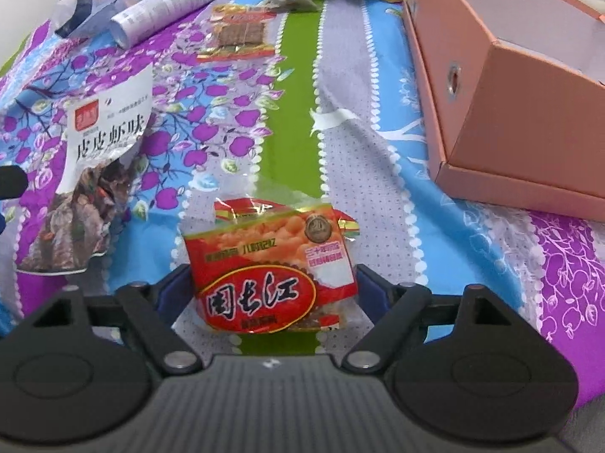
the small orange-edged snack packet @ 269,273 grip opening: 6 centimeters
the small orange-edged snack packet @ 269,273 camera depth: 12 centimeters
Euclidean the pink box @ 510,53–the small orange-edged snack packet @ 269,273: 15 centimeters
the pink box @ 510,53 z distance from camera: 10 centimeters
